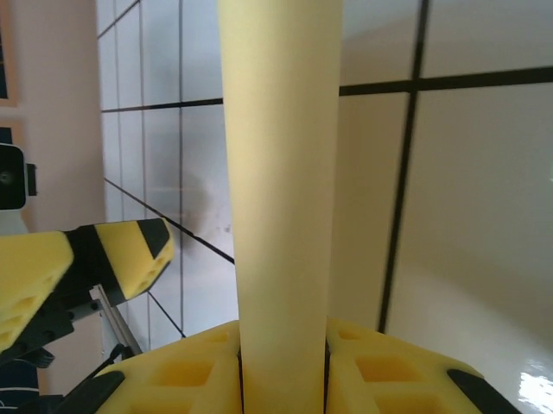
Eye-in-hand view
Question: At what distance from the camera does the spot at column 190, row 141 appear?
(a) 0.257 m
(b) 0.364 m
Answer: (a) 0.257 m

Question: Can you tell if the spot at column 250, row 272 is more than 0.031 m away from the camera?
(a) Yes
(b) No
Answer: (a) Yes

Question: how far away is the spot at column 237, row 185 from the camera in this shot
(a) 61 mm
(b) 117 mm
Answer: (a) 61 mm

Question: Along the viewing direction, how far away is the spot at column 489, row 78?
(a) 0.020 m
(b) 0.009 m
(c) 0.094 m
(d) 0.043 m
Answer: (c) 0.094 m

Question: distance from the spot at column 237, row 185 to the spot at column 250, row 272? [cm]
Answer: 1.6 cm.

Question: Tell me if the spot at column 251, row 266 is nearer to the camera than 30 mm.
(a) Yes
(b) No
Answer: (b) No

